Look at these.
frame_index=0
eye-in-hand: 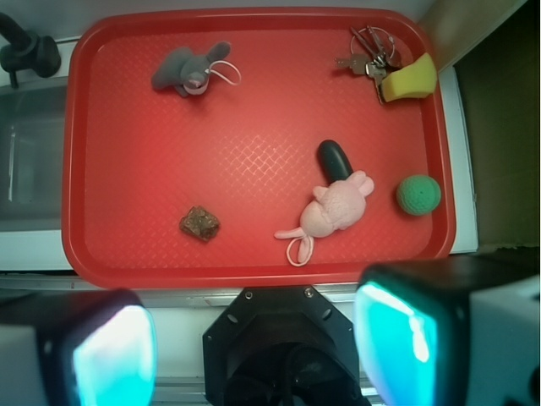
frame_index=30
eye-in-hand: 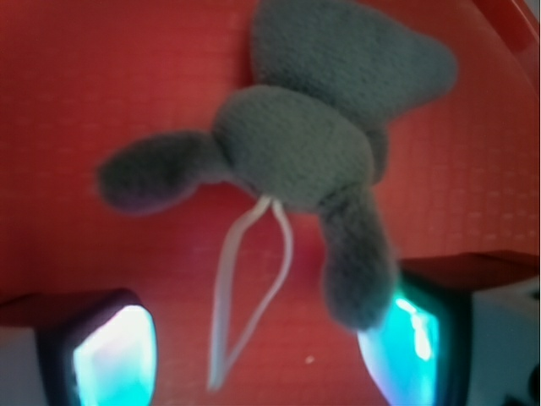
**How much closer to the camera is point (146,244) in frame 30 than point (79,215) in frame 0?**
19cm.

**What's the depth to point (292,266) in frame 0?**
Approximately 29cm.

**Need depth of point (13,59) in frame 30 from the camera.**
Approximately 10cm.

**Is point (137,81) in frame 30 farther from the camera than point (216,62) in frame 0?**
No.

